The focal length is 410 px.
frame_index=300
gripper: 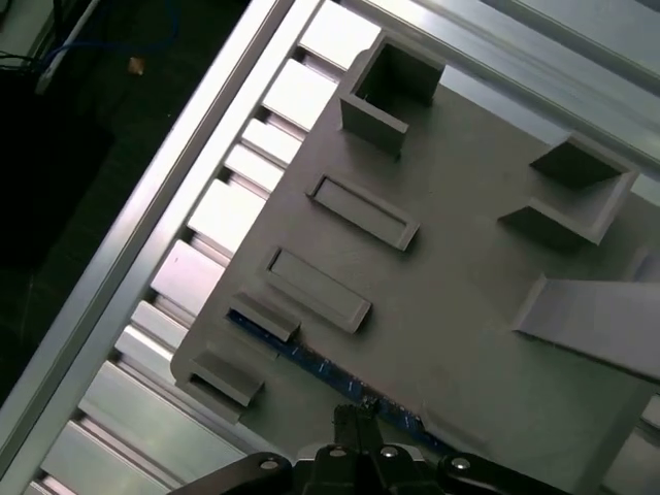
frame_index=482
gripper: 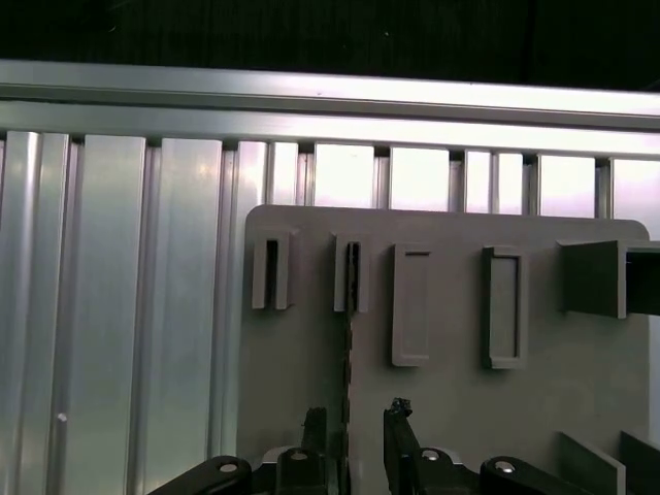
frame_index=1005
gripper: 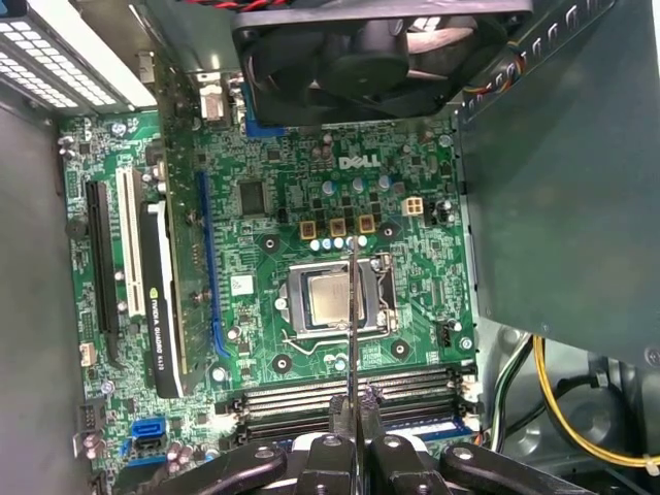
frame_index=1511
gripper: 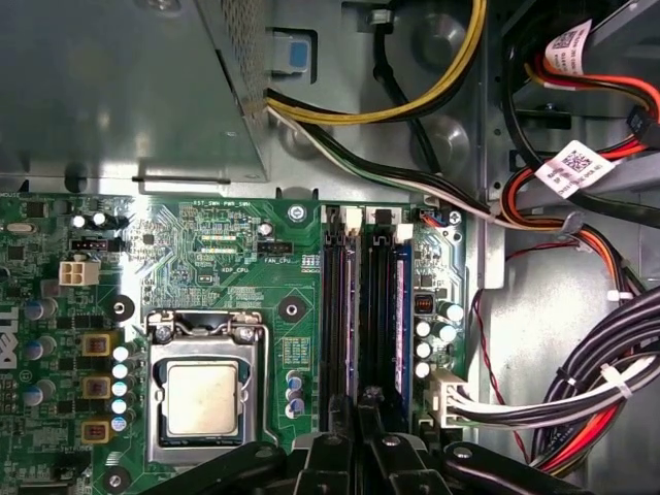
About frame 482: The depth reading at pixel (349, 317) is 186mm.
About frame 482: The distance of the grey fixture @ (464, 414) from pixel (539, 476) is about 103mm.
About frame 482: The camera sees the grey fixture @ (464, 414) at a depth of 203mm.
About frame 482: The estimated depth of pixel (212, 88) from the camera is 209mm.
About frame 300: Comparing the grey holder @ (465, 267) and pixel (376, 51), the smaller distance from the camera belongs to pixel (376, 51).
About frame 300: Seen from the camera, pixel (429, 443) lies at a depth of 187mm.
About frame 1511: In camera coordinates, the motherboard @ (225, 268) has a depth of 183mm.
